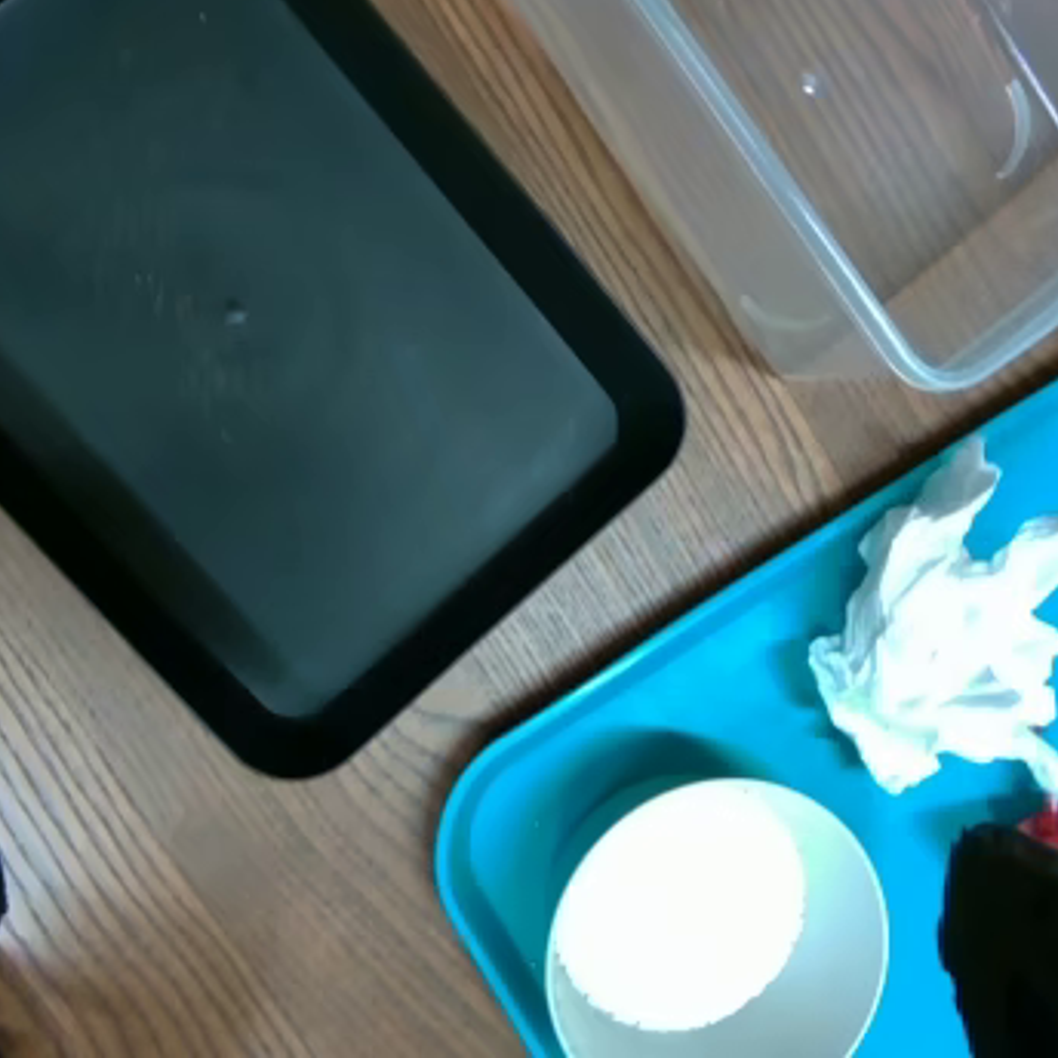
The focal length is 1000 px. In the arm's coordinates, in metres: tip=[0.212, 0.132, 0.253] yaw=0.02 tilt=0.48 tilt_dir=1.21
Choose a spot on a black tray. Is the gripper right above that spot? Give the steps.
Black tray: pixel (112, 179)
Spot straight below the gripper: (330, 589)
Error right in the image ≈ -0.074 m
Error up in the image ≈ 0.140 m
Image right, in the arm's axes = (cos(yaw), sin(yaw)) = (cos(0.02), sin(0.02)) = (1.000, 0.020)
Image up, in the arm's axes = (-sin(yaw), cos(yaw)) = (-0.020, 1.000)
Move = error right × image right + error up × image up = -0.074 × (1.000, 0.020) + 0.140 × (-0.020, 1.000) = (-0.077, 0.139) m
New position = tip + move = (0.212, 0.132) + (-0.077, 0.139) = (0.135, 0.271) m
Distance to move = √((-0.077)² + 0.139²) = 0.159 m
Lined up (within 0.02 m)? 0.159 ≥ 0.02, so no
